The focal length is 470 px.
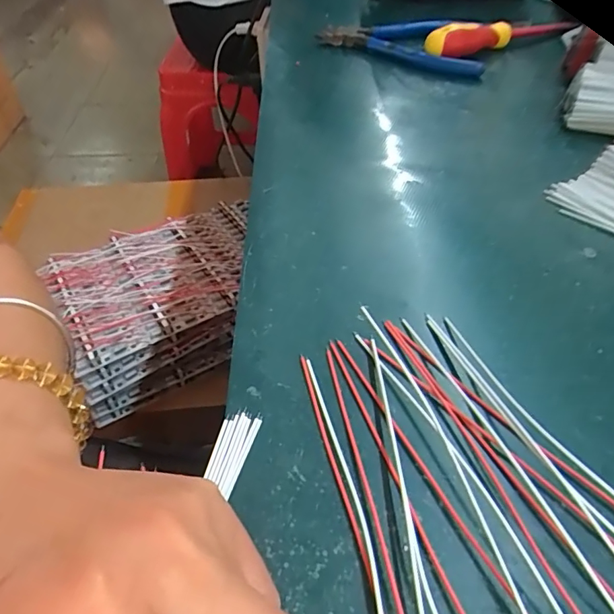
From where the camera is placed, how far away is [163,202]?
81.6cm

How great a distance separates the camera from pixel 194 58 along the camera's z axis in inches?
49.26

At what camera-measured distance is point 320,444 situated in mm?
168

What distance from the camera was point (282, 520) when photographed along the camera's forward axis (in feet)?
0.496

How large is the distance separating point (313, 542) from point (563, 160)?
0.844 ft

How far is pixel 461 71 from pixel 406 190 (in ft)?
0.454

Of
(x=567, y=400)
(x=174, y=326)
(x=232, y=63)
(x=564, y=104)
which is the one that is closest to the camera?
(x=567, y=400)

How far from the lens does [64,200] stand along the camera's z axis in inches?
34.15

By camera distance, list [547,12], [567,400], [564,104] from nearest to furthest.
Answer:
[567,400], [564,104], [547,12]

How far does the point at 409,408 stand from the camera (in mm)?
177

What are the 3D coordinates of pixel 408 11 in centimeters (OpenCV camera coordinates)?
(9.2, -26.9, 42.4)

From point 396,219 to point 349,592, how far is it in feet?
0.579

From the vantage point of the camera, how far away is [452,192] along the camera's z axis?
263mm

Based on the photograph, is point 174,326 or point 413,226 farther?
point 174,326

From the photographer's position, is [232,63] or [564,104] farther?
[232,63]

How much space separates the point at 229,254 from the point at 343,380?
40.6 centimetres

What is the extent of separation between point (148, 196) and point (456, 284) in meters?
0.711

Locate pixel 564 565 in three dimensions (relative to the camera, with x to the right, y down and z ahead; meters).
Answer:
(0.080, 0.080, 0.145)

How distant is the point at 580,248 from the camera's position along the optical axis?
236 millimetres

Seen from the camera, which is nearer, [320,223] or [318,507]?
[318,507]

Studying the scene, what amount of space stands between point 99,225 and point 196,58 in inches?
25.08

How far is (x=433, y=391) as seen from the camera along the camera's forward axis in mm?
180

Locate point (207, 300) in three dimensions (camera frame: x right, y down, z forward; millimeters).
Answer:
(-110, -7, 515)
